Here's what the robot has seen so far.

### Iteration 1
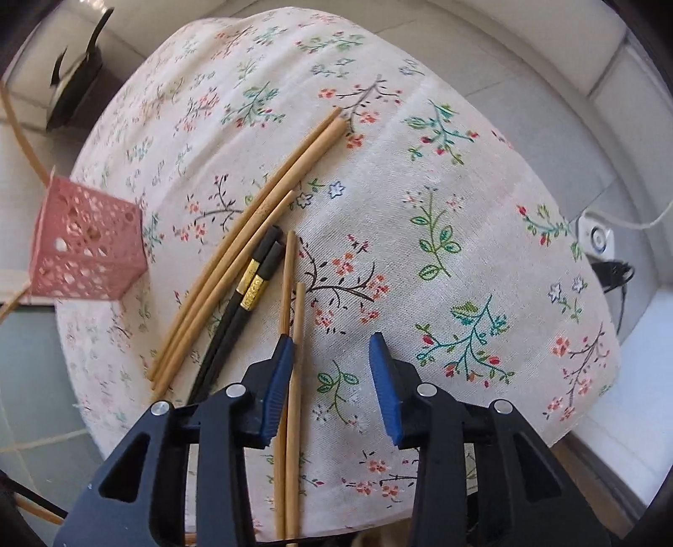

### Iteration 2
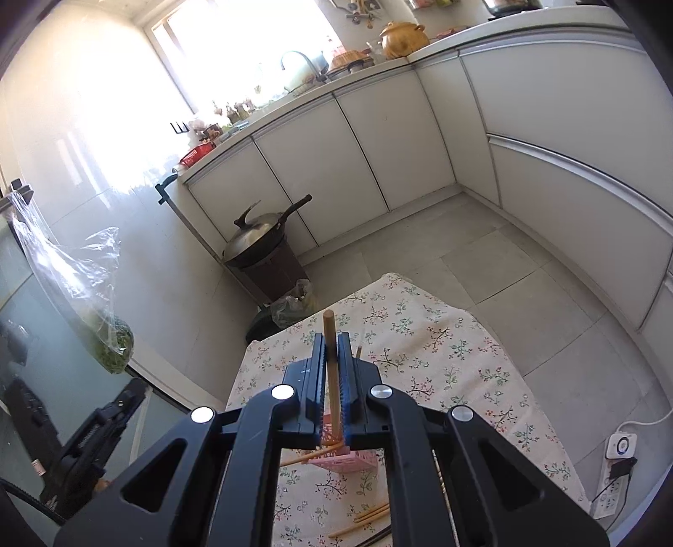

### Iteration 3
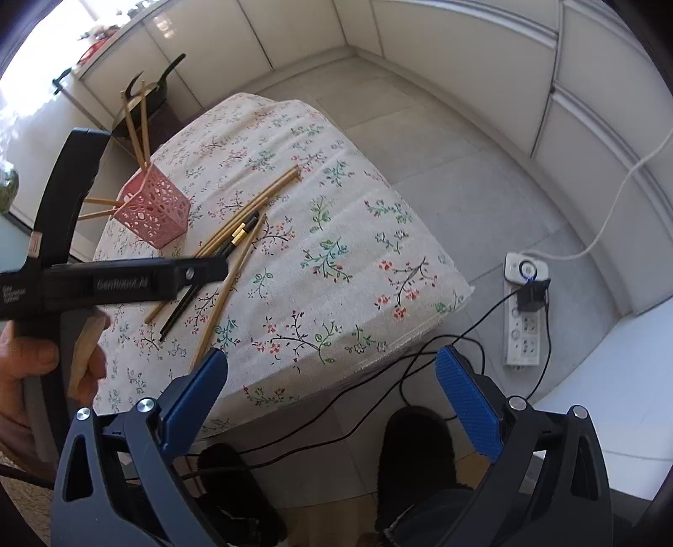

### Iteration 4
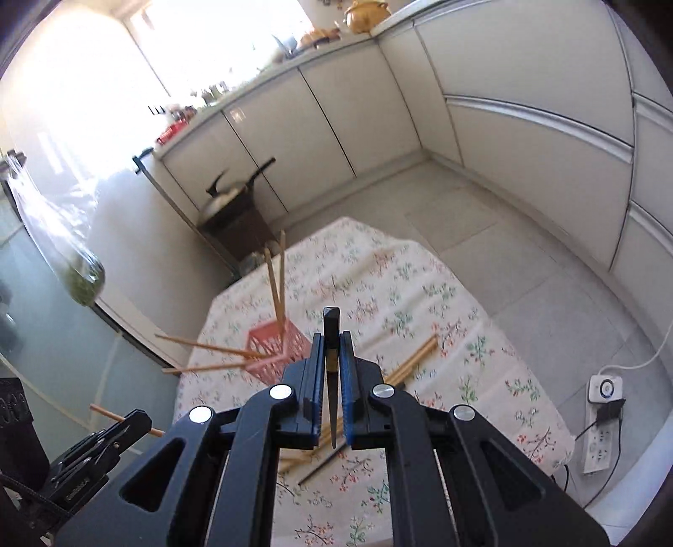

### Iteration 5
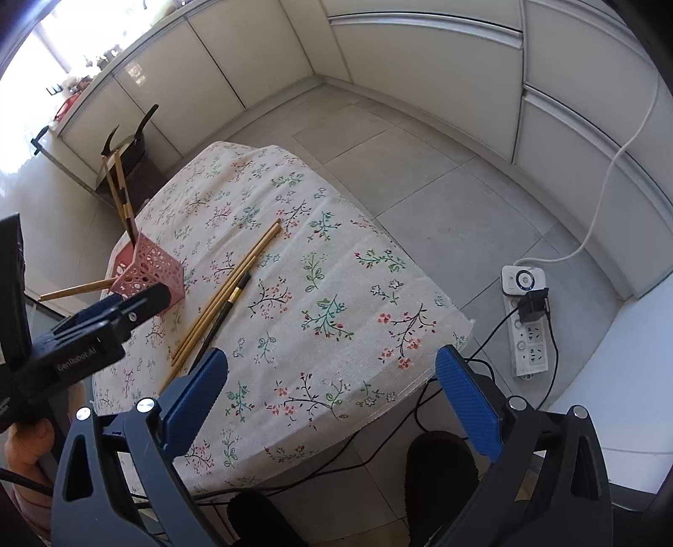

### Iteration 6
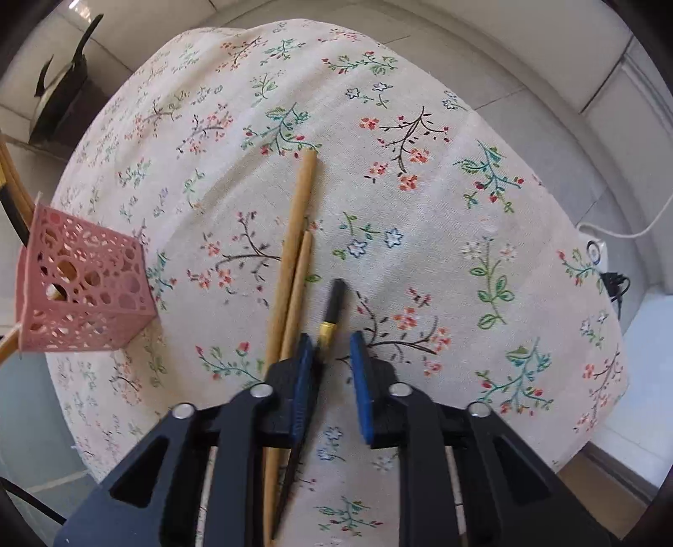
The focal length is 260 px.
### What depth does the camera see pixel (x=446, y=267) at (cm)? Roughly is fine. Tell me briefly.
Pixel (x=446, y=267) sits about 12 centimeters away.

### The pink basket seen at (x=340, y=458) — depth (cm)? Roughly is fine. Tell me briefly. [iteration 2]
About 26 centimeters.

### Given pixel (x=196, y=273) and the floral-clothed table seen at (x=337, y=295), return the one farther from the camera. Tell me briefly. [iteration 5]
That's pixel (x=196, y=273).

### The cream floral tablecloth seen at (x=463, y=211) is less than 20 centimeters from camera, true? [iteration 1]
yes

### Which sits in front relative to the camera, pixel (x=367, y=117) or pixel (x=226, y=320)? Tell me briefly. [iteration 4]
Pixel (x=226, y=320) is the nearer one.

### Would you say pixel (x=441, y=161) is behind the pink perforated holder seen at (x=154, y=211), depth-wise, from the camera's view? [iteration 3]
yes

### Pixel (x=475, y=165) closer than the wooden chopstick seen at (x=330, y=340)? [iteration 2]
no

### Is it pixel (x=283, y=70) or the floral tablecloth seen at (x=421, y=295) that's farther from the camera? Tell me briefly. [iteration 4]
Pixel (x=283, y=70) is the more distant one.

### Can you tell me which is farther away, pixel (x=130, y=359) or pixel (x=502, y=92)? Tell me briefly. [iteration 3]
Farther: pixel (x=502, y=92)

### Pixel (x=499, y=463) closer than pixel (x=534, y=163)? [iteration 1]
yes

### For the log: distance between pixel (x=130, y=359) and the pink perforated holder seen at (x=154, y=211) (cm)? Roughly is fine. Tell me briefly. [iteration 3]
~21 centimeters

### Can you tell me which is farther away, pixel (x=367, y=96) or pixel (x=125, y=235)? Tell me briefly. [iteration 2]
Pixel (x=367, y=96) is further away.

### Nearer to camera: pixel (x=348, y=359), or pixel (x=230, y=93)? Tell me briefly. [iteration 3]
Pixel (x=348, y=359), by the look of it.

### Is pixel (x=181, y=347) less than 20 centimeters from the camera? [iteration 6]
yes

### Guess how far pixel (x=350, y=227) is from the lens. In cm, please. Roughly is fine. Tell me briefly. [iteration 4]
Roughly 61 centimeters from the viewpoint.

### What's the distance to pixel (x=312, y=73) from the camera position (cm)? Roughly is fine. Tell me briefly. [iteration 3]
100 centimeters from the camera.

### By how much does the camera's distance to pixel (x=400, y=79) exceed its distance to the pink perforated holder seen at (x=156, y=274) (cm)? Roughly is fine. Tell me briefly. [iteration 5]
30 centimeters.

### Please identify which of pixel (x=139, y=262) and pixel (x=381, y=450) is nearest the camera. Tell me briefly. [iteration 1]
Pixel (x=381, y=450), I think.

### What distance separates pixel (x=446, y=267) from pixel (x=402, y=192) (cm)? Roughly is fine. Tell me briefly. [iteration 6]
They're about 4 centimeters apart.

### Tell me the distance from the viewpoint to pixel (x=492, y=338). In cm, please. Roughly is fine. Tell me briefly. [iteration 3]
The camera is 40 centimeters from pixel (x=492, y=338).

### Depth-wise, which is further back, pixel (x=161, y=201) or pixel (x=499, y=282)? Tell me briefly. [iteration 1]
Probably pixel (x=161, y=201).

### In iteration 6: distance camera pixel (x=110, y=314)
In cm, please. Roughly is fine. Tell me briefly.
11 centimeters from the camera.

